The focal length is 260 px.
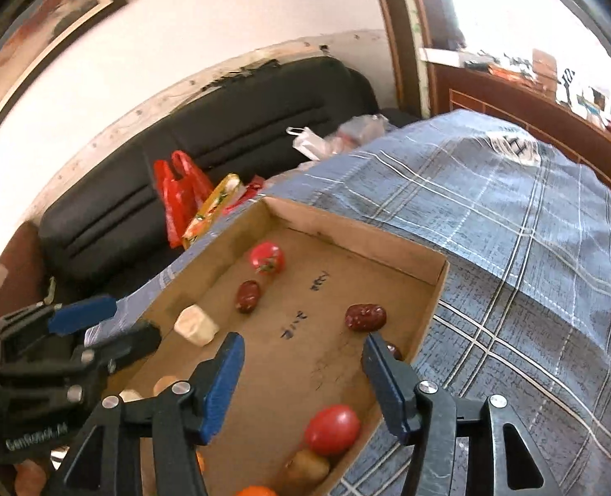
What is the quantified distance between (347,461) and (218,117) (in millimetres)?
1108

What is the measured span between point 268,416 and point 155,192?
105.0 centimetres

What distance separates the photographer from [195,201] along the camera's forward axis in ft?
3.019

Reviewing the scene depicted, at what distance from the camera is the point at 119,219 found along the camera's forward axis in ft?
3.017

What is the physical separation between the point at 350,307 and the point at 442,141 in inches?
12.20

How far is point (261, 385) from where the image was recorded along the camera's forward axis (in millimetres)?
172

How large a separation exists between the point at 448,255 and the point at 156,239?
3.572 feet

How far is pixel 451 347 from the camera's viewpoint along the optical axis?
0.162 m

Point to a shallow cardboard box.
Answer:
[433,293]

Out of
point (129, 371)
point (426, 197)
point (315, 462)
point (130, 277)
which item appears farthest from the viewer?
point (130, 277)

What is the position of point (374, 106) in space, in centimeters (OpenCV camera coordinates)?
(33.5, -69.9, 108.7)

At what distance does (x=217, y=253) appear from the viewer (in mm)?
252

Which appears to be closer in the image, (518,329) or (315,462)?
(315,462)

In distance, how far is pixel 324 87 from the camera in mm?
961

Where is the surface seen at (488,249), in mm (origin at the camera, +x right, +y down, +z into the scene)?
(182, -3, 209)

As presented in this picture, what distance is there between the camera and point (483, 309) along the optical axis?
0.569 ft

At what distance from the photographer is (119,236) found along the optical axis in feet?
3.063

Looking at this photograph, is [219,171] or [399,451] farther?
[219,171]
